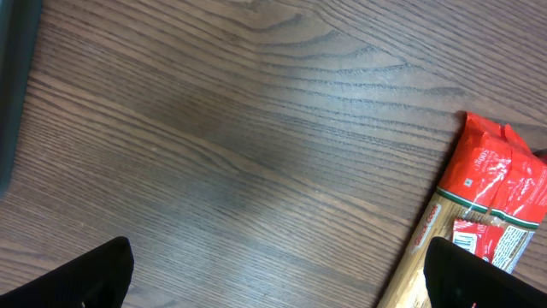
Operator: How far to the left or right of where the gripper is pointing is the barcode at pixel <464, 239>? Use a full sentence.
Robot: Measured sideways from the fingers, the position of the barcode at pixel <464, 239> is 14.8 centimetres right.
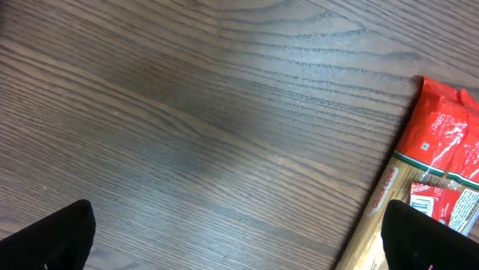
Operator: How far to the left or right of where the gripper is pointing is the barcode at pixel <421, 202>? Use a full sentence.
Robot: Measured sideways from the fingers, the position of the barcode at pixel <421, 202> is 14.8 centimetres right.
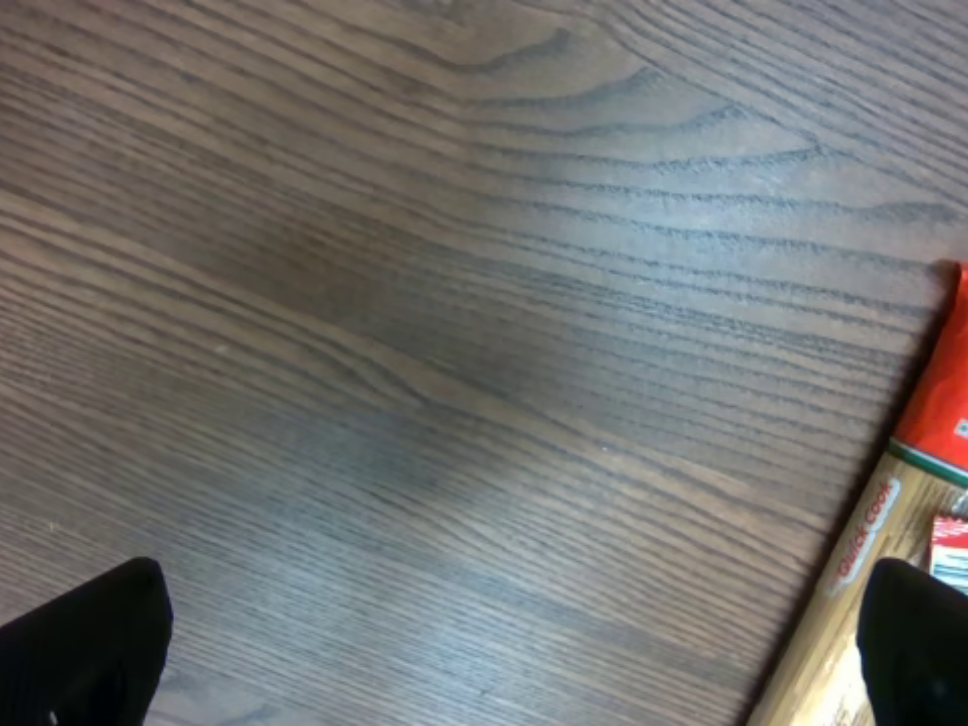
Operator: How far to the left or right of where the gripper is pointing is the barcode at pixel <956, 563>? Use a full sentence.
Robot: Measured sideways from the fingers, the position of the barcode at pixel <956, 563> is 14.9 centimetres right.
